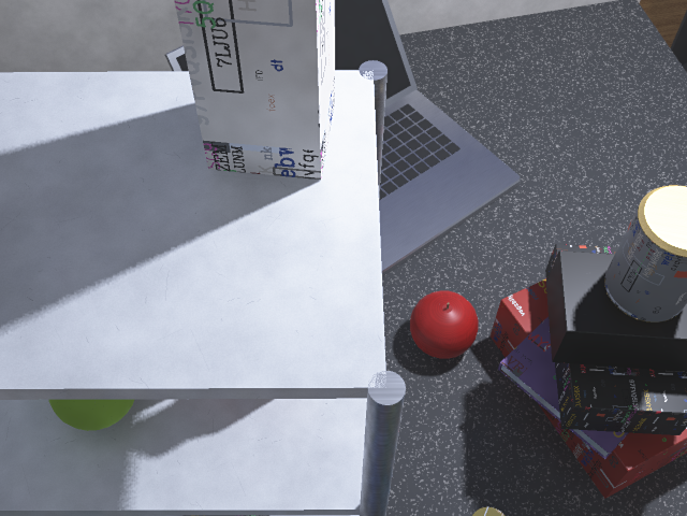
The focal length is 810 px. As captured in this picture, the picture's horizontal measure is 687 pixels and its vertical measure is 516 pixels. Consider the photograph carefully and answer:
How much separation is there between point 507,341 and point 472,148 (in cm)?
31.3

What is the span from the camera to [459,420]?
0.90 meters

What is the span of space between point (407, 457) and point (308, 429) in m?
0.26

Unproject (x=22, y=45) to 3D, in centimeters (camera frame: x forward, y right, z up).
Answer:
(112.4, -45.1, 29.7)

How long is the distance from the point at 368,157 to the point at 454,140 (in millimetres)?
613

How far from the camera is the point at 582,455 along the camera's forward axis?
861 mm

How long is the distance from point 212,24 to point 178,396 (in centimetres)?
20.4

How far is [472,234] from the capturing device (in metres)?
1.05

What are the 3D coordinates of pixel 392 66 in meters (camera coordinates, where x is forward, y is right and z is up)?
(1.153, 0.070, 0.274)

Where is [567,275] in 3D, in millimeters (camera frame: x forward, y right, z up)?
(759, 210, -17)

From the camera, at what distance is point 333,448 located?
2.116 ft

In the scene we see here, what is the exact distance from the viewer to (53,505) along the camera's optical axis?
618 mm

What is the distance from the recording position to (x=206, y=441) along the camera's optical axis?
25.51 inches

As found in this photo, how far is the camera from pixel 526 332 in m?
0.87

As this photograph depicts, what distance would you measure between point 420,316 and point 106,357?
1.662 feet

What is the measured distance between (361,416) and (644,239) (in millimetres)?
272

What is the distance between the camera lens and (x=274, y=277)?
483mm

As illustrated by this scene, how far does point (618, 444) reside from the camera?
799 mm
